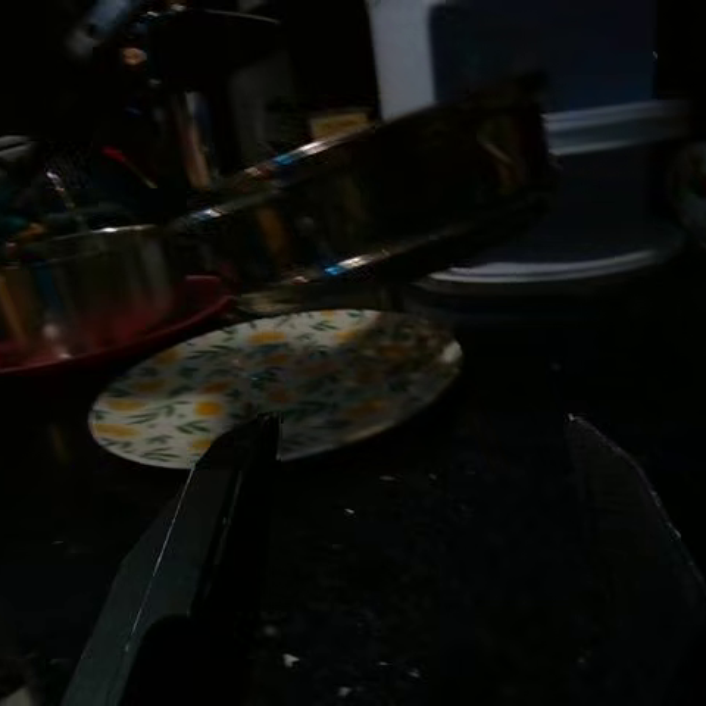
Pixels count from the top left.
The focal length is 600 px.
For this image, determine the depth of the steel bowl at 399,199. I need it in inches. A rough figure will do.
8
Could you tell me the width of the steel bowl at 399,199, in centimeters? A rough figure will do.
5
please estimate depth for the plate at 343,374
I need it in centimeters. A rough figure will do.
31
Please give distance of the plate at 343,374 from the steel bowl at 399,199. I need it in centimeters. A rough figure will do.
13
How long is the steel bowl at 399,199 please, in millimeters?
131
